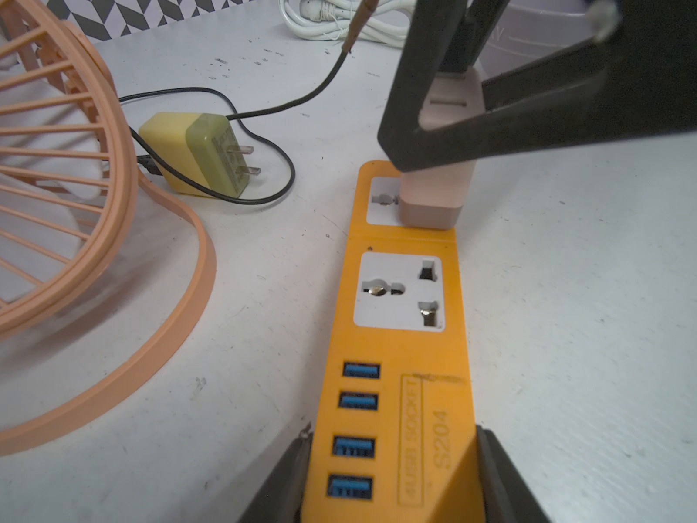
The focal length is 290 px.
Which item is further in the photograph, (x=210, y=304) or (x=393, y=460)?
(x=210, y=304)

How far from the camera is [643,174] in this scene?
204 millimetres

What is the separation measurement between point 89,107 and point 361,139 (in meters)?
0.168

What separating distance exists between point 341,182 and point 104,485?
18.7 centimetres

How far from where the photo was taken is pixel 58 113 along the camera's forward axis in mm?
129

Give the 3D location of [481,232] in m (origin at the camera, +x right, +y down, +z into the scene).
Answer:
(0.081, -0.016, 0.178)

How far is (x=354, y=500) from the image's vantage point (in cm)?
7.9

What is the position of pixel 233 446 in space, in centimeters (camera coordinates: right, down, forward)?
(-4.6, 7.0, 11.6)

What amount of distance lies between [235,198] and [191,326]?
0.262 feet

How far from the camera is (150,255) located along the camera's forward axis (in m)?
0.178

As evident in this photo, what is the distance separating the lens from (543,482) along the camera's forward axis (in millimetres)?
106

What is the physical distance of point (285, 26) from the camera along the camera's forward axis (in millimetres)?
420

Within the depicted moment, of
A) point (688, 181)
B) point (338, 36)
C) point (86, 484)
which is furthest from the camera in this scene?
point (338, 36)

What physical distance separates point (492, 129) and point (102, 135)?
0.508ft

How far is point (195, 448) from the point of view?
4.56 inches

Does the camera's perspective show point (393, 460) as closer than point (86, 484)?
Yes

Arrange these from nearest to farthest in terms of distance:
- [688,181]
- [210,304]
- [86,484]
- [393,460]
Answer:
1. [393,460]
2. [86,484]
3. [210,304]
4. [688,181]

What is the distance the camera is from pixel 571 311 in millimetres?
147

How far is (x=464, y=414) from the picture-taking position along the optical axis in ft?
0.299

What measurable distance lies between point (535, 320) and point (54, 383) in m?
0.232

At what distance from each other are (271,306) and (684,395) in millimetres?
189

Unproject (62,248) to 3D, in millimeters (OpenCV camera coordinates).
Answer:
(-127, -5, 130)
